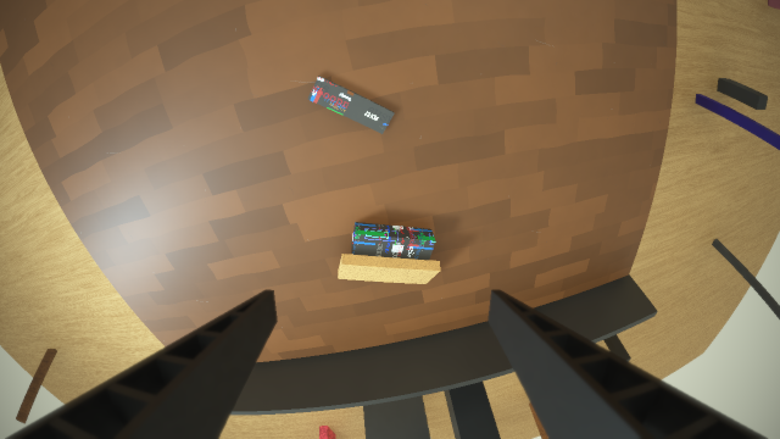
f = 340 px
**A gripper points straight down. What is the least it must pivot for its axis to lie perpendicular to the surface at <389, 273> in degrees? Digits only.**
28

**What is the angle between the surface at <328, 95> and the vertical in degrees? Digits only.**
90

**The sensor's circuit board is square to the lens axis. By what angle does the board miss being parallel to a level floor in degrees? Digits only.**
34

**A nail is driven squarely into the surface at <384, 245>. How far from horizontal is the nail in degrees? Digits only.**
90

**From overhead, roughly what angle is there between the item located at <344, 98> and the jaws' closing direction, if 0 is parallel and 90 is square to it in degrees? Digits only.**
29

